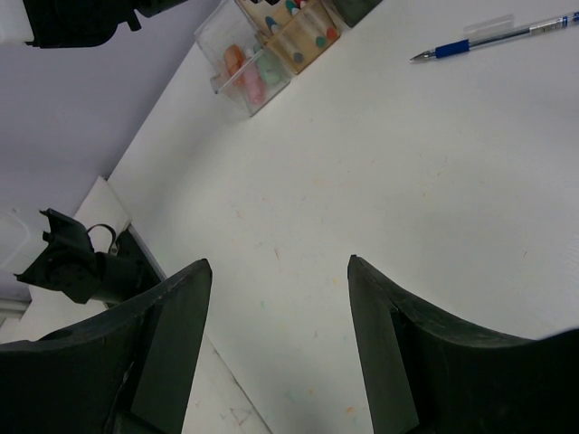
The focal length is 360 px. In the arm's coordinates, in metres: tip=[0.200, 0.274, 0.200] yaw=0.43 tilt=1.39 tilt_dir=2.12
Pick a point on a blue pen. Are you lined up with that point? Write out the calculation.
Blue pen: at (557, 23)
Spot straight below the gripper: (413, 329)
Offset right in the picture ≈ 0.161 m
Offset up in the picture ≈ 0.219 m
Picture right, in the arm's axes = (cos(yaw), sin(yaw)) = (cos(0.43), sin(0.43)) = (0.909, 0.417)
Picture up, in the arm's axes = (-sin(yaw), cos(yaw)) = (-0.417, 0.909)
Move = offset right × picture right + offset up × picture up = 0.161 × (0.909, 0.417) + 0.219 × (-0.417, 0.909) = (0.055, 0.266) m
New position = tip + move = (0.200, 0.274) + (0.055, 0.266) = (0.255, 0.540) m
Length of the move = √(0.055² + 0.266²) = 0.272 m
Lined up (within 0.02 m)? 0.272 ≥ 0.02, so no
